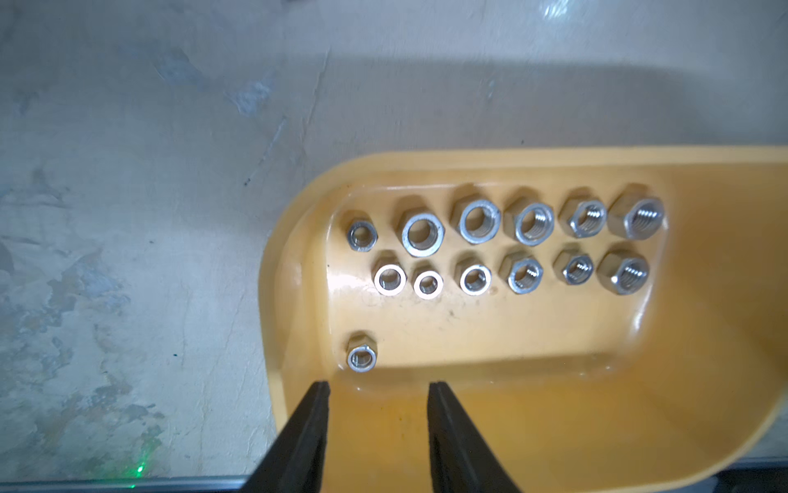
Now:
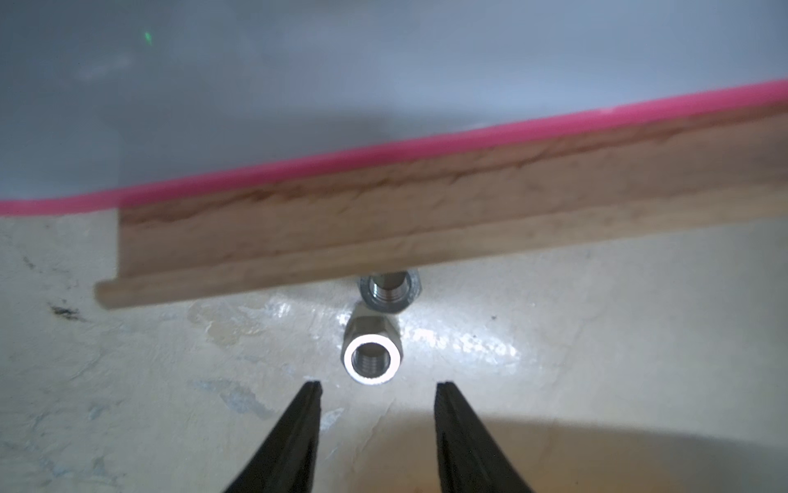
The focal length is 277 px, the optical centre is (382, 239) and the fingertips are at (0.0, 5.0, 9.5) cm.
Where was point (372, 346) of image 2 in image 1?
out of view
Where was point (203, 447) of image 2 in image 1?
[146, 140]
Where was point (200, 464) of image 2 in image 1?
[147, 163]
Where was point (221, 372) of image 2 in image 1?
[149, 30]
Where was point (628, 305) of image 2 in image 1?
out of view
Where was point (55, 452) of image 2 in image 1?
out of view
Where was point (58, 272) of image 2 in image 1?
out of view
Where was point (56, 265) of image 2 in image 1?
out of view
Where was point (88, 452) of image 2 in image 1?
[25, 161]
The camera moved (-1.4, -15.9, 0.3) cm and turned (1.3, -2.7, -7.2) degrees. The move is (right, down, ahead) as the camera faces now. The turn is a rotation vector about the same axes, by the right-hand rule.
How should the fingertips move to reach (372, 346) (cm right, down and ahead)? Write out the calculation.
In image 1: out of view, so can't triangulate
Estimated depth ≈ 12.2 cm
Right of the camera ≈ -0.5 cm
Down from the camera ≈ 4.4 cm
From the fingertips = (right, down, depth) − fingertips = (-0.5, 4.4, 12.2) − (0.0, 5.0, 9.5) = (-0.5, -0.6, 2.7) cm
Between the fingers? no
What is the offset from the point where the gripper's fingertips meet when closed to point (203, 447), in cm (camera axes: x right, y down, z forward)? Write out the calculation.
In image 1: (146, 140)
Lens distortion: small
Without the rotation = (146, 140) rotated by (-1.3, 2.7, 7.2) degrees = (183, 124)
Shift in y = 124 − 447 = -323 px
Pixels from centre = 124 − 239 = -115 px
Depth = (focal length × move down − pixels from centre × move ahead) / shift = (277 × (-15.9) − (-115) × 0.3) / (-323) = (-4404.3 − (-34.5)) / (-323) = -4369.8 / (-323) = 13.5 cm
Right of the camera ≈ -8.8 cm
Down from the camera ≈ 9.5 cm
From the fingertips = (right, down, depth) − fingertips = (-8.8, 9.5, 13.5) − (0.0, 5.0, 9.5) = (-8.8, 4.5, 4.0) cm
Between the fingers? no
